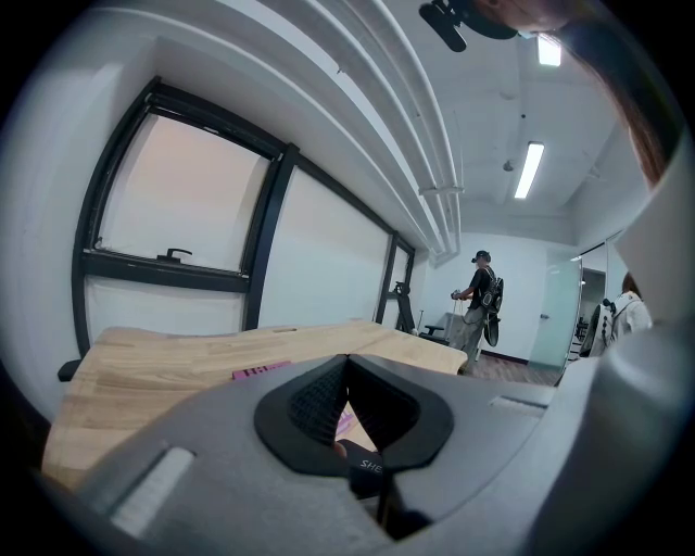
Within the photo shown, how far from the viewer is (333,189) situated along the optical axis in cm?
128.8

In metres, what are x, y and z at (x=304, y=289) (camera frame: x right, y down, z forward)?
(-0.334, 0.108, 1.249)

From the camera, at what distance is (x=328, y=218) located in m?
1.330

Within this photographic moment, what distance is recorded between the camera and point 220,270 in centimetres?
76.0

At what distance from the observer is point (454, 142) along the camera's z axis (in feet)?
5.812

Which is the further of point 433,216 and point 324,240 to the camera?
point 433,216

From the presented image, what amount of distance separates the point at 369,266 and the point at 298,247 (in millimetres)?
1013

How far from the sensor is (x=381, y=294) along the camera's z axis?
7.336 feet

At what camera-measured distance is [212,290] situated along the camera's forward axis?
715mm

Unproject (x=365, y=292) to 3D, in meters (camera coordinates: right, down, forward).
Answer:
(0.216, 0.206, 1.951)

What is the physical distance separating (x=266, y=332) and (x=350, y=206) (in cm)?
132.5

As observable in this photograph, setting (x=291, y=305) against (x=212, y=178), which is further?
(x=291, y=305)

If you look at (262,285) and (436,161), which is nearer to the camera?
(262,285)

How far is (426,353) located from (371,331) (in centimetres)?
35.3

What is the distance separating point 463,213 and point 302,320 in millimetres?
4166

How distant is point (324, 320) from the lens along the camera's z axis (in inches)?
57.84

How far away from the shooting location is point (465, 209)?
3.278 meters
